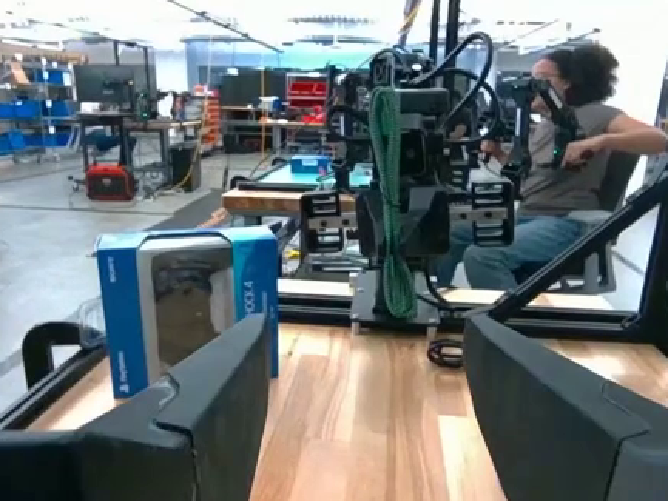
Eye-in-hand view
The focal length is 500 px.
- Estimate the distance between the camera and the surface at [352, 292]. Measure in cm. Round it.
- roughly 78 cm
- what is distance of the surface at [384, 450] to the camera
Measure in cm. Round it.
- roughly 46 cm
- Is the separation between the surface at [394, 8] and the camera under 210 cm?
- no
